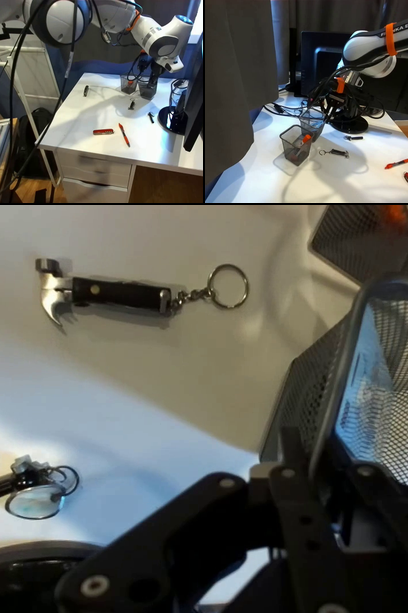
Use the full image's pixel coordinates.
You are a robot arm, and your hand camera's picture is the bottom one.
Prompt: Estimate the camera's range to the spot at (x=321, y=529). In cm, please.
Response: 9 cm from the camera.

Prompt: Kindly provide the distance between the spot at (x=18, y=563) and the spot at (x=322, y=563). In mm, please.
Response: Best guess: 207 mm.

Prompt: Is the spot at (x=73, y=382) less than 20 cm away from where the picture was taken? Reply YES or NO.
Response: NO

